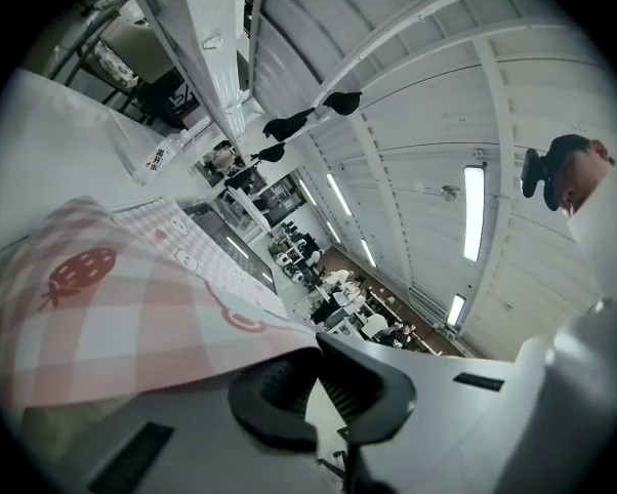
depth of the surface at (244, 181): 128 centimeters
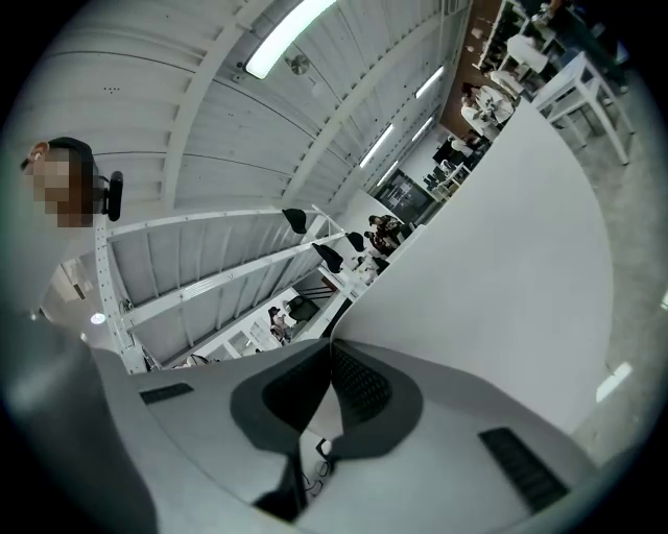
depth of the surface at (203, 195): 135 centimeters
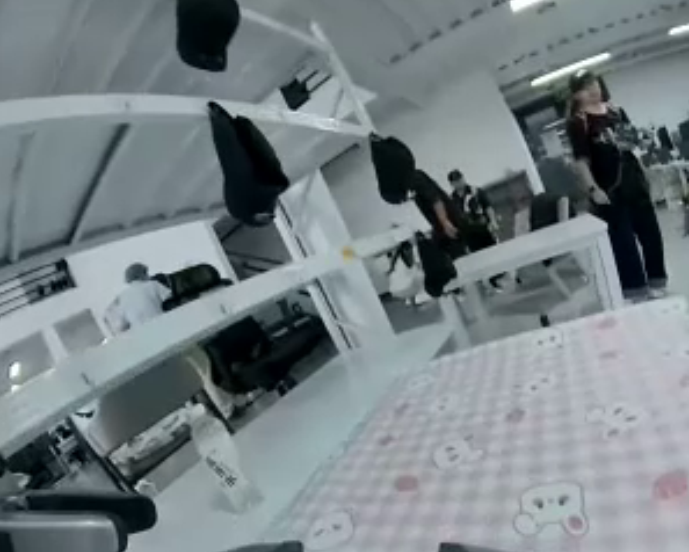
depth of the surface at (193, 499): 71 centimeters
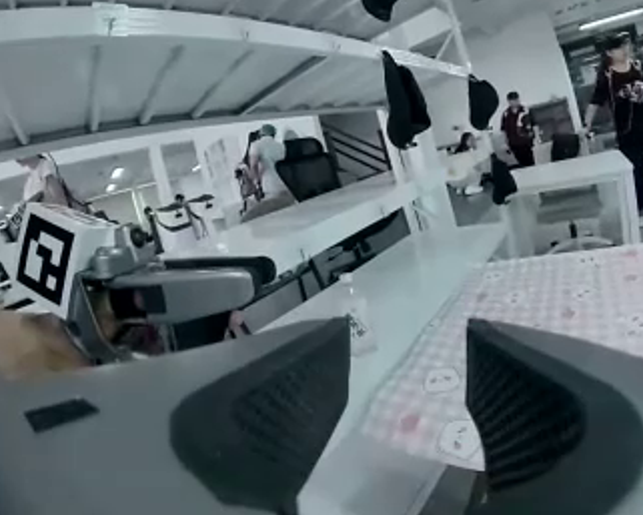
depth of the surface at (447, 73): 103 centimeters
